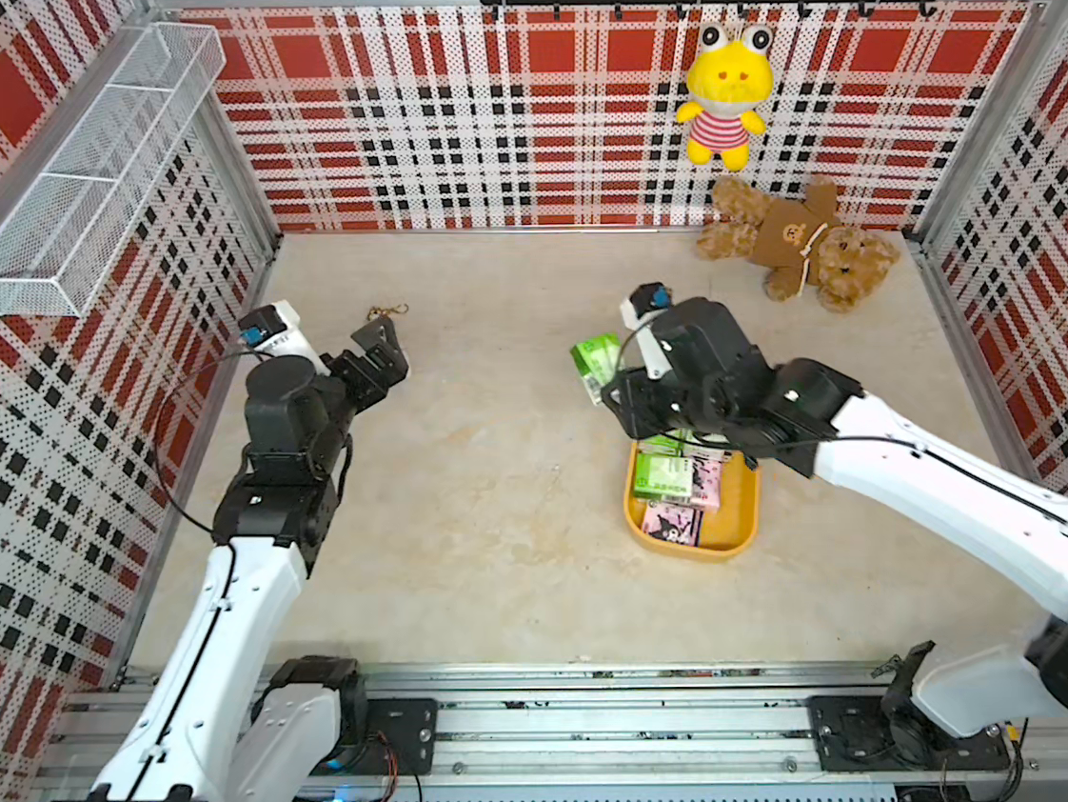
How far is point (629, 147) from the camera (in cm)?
116.4
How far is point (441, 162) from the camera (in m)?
1.186
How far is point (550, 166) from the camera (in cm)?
119.4
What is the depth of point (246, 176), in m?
1.160
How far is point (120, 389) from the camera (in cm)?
87.5
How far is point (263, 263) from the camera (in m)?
1.268
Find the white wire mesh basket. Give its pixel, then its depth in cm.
(50, 257), 69.6 cm
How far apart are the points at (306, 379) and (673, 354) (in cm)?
31.1
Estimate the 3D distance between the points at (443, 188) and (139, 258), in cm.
48.3
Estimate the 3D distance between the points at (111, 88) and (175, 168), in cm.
21.5
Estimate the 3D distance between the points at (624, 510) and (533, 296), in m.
0.416
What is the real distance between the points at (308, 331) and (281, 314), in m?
0.031
